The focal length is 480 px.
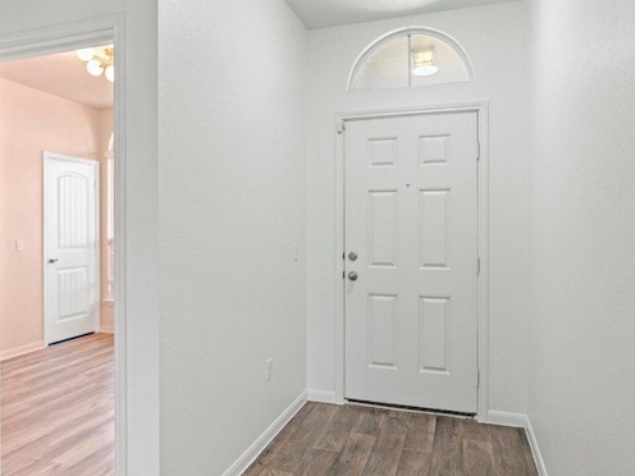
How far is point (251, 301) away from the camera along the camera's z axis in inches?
103

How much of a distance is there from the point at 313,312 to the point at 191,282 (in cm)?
163

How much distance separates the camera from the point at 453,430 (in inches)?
119

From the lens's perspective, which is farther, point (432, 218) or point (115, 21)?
point (432, 218)

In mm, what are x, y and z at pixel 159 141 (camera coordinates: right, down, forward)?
(-594, -363, 1773)

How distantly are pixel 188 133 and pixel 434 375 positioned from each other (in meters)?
2.32

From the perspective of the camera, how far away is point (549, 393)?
7.32 feet

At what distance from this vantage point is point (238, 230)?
8.10 ft

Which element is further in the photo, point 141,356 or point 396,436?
point 396,436

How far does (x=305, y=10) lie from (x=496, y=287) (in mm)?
2227

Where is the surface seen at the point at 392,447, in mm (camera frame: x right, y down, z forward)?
(429, 1203, 2751)

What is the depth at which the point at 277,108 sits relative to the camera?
2982 mm

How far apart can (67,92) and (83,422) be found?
361cm

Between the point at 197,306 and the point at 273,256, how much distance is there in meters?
0.92

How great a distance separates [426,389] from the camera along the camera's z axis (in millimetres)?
3299

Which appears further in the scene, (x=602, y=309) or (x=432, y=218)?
(x=432, y=218)

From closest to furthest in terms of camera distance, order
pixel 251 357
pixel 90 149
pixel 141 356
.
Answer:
1. pixel 141 356
2. pixel 251 357
3. pixel 90 149

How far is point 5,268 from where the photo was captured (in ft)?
15.1

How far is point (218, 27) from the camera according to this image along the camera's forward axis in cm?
224

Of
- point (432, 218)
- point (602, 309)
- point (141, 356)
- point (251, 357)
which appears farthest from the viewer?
point (432, 218)

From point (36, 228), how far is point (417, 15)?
4276 millimetres

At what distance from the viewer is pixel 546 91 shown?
2.38 metres

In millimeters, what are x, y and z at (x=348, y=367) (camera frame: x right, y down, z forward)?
(225, 940, 3457)
